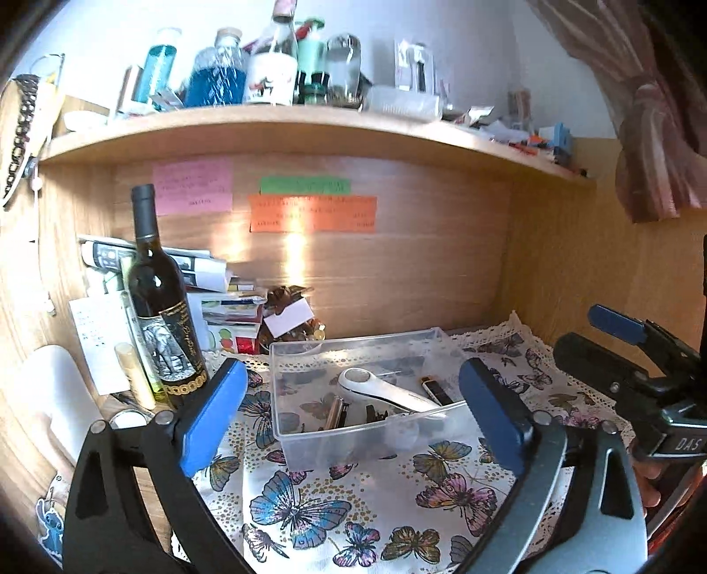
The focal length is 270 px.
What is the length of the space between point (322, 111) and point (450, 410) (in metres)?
0.306

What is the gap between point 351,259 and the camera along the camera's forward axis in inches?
18.40

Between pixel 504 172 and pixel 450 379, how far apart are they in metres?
0.346

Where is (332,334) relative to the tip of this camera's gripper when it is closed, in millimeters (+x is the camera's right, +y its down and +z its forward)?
(-41, 57, 376)

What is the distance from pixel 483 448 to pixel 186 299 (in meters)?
0.394

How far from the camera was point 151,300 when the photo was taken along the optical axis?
220mm

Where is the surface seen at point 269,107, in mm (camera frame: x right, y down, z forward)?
(-66, -139, 172)

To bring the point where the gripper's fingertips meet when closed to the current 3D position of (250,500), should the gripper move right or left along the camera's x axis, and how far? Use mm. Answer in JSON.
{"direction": "left", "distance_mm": 101}

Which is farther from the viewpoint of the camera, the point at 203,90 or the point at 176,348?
the point at 176,348

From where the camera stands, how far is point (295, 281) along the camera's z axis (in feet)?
1.494

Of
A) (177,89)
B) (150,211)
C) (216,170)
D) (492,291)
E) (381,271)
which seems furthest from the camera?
(492,291)

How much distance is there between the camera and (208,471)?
0.209 metres

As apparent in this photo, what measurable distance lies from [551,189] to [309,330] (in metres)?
0.512

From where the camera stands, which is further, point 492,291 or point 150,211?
point 492,291

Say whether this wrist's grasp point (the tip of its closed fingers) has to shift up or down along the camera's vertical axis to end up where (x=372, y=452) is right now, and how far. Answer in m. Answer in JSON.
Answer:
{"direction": "down", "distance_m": 0.143}

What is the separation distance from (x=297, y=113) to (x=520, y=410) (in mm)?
231

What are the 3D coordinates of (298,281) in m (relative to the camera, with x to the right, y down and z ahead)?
(-0.096, -0.008, 0.457)

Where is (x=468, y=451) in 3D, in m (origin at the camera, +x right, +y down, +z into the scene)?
(0.138, 0.201, 0.264)

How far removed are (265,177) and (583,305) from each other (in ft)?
1.858

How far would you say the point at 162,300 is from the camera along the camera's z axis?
8.96 inches

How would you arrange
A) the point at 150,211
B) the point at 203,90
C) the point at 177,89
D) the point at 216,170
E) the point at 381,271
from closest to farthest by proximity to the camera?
the point at 203,90 → the point at 150,211 → the point at 177,89 → the point at 216,170 → the point at 381,271

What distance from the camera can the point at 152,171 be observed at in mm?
319

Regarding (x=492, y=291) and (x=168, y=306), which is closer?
(x=168, y=306)

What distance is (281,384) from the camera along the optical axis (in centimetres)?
36.4

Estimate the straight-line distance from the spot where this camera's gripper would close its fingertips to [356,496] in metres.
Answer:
0.194

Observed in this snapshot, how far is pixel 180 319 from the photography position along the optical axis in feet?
0.814

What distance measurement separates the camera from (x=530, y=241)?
18.20 inches
